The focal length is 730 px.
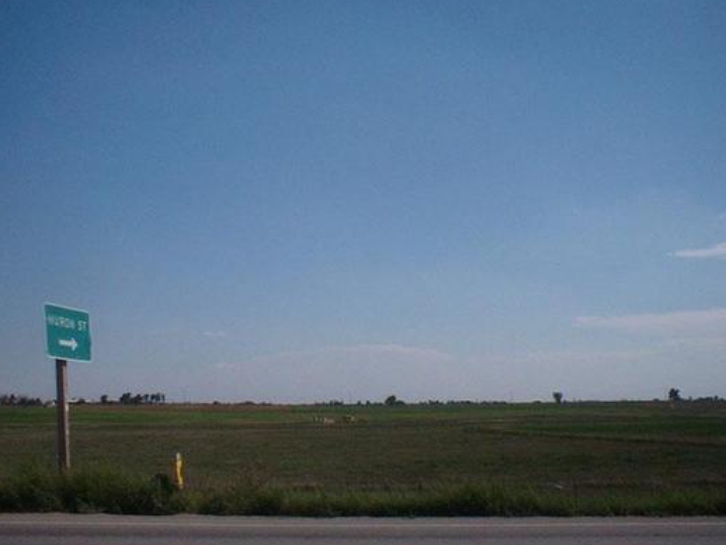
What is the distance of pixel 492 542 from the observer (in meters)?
9.78

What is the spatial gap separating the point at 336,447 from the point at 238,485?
3998 centimetres

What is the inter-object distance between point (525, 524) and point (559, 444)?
46435 millimetres

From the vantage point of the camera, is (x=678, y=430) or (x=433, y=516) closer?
(x=433, y=516)

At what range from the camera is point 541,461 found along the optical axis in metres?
40.8

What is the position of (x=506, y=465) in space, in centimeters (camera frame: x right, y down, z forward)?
(737, 997, 3776)

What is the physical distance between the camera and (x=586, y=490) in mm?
24637

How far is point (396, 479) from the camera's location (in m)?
30.3

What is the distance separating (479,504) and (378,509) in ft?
5.93

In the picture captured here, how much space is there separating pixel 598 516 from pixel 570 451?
3783cm

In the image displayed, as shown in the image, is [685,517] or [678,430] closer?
[685,517]

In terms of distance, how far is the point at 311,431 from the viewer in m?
78.0

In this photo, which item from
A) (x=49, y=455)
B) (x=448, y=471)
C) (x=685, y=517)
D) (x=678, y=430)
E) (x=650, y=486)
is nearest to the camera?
(x=685, y=517)

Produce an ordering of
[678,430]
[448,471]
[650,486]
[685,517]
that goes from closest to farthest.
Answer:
[685,517] → [650,486] → [448,471] → [678,430]

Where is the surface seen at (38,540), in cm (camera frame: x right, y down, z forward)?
(-438, 361, 975)

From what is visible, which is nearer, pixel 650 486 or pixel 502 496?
pixel 502 496

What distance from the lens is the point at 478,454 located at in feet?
150

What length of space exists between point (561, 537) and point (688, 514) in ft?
13.2

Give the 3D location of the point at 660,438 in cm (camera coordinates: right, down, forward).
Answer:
(2420, 1357, 5992)

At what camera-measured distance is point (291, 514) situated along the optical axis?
12.7m

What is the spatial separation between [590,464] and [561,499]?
1088 inches

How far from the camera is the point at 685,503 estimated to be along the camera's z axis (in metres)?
13.2

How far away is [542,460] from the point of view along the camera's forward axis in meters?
41.8
